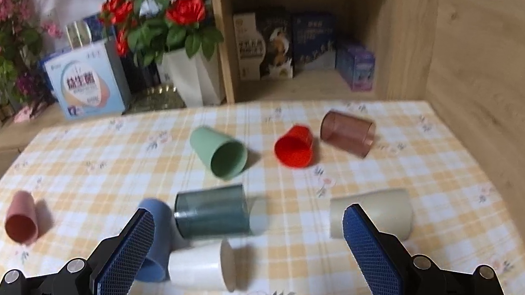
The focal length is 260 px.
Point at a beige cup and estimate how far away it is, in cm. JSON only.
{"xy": [388, 208], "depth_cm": 27.8}
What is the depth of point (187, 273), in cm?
24.9
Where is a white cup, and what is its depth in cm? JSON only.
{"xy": [205, 266], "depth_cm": 25.0}
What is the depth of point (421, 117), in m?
0.542
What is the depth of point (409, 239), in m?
0.299
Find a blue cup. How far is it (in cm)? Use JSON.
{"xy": [154, 268], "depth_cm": 29.1}
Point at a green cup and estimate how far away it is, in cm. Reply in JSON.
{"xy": [226, 157], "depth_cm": 46.4}
